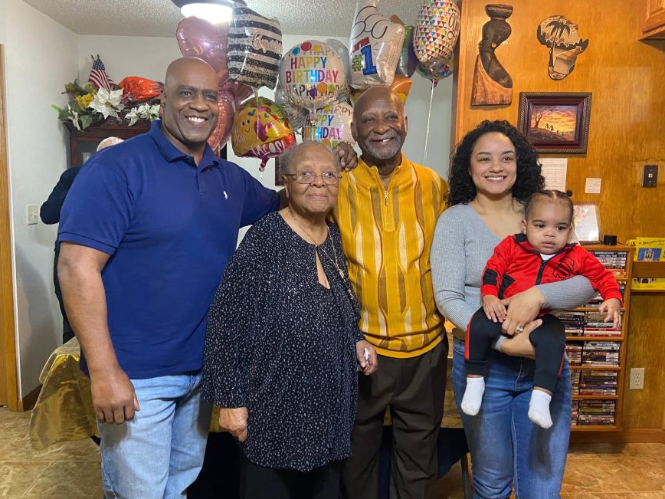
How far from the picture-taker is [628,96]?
2.85 metres

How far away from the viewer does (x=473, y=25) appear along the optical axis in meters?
2.76

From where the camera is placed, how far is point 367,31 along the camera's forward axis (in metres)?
2.08

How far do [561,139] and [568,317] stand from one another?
3.13ft

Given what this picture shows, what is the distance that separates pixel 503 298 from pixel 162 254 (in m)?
0.95

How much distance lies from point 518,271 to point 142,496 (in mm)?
1194

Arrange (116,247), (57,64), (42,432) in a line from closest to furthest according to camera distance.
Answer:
(116,247) < (42,432) < (57,64)

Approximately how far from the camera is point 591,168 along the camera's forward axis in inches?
114

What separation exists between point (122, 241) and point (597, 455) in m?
2.79

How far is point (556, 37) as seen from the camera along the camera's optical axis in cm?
280

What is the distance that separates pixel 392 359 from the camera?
1.71m

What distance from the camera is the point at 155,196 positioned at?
4.53 feet

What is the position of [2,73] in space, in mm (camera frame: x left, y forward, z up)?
(1960, 3171, 1048)

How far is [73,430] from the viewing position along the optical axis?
2038 millimetres

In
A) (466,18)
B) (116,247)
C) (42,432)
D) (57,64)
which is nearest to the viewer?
(116,247)

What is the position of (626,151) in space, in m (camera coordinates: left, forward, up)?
(-1.61, 2.88, 0.54)

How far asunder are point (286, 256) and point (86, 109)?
2.90m

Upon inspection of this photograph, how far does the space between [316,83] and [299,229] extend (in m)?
0.78

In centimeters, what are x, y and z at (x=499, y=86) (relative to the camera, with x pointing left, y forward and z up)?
(-88, 279, 86)

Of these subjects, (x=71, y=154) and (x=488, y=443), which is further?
(x=71, y=154)

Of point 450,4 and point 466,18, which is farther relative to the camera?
point 466,18

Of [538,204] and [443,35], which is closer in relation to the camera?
[538,204]

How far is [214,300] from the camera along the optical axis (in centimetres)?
142
